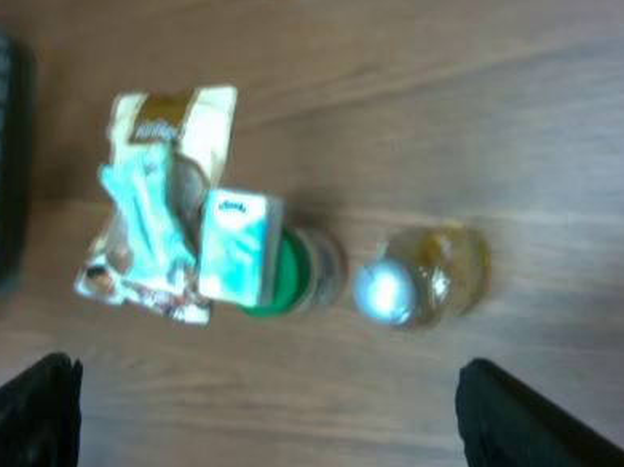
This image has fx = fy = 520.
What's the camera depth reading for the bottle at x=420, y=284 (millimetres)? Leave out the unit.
250

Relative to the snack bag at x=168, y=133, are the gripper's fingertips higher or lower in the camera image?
lower

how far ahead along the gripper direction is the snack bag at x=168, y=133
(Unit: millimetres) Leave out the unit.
416

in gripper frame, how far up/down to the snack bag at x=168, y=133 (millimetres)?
86 down

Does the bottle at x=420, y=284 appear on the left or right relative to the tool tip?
right

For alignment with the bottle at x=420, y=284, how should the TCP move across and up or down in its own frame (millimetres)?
66 right, then 73 down

